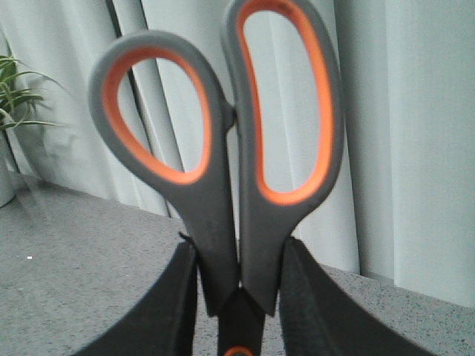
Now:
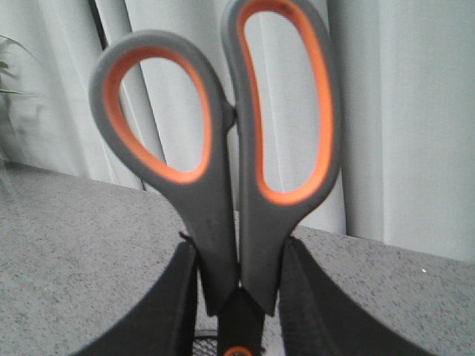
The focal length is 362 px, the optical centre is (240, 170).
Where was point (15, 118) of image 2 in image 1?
[48, 144]
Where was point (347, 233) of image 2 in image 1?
[361, 274]
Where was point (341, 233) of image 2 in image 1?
[354, 272]
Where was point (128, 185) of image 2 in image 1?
[154, 211]
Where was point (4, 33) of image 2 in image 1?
[39, 70]
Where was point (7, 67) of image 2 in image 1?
[42, 99]
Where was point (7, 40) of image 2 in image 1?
[43, 77]
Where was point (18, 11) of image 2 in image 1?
[52, 51]
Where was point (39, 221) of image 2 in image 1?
[75, 248]
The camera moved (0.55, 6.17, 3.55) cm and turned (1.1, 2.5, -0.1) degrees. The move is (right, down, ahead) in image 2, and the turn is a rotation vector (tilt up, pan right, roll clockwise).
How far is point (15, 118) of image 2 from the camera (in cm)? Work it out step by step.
Match in image 1: (48, 144)
Lens distortion: small
Without the rotation = (48, 144) rotated by (-1.1, -2.5, 0.1) degrees = (28, 150)
Parallax in y = 150 - 118 = 32 px
Pixels from centre = 150 - 170 = -20 px
Depth = (focal length * move down - pixels from centre * move ahead) / parallax = (362 * 6.17 - (-20) * 3.55) / 32 = (2233.54 - (-71)) / 32 = 2304.54 / 32 = 72.0 cm
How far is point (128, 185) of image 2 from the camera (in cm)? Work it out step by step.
Match in image 1: (154, 211)
Lens distortion: small
Without the rotation = (154, 211) rotated by (-1.1, -2.5, 0.1) degrees = (137, 218)
Parallax in y = 218 - 185 = 33 px
Pixels from centre = 218 - 170 = 48 px
Depth = (focal length * move down - pixels from centre * move ahead) / parallax = (362 * 6.17 - 48 * 3.55) / 33 = (2233.54 - 170.4) / 33 = 2063.14 / 33 = 62.5 cm
